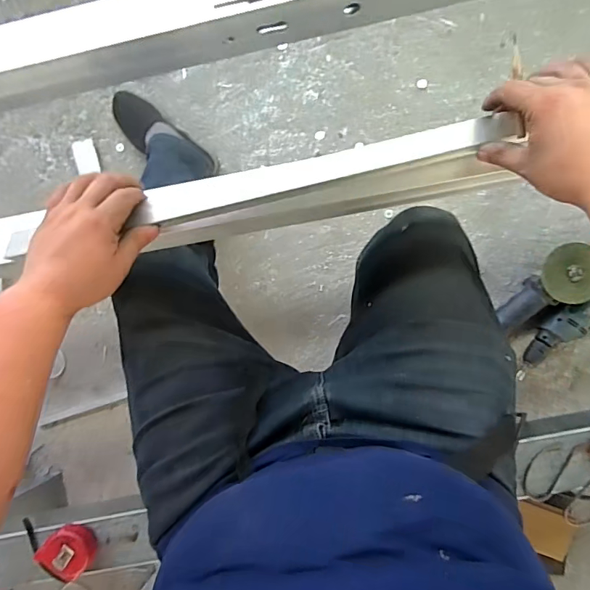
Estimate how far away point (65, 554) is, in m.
0.603
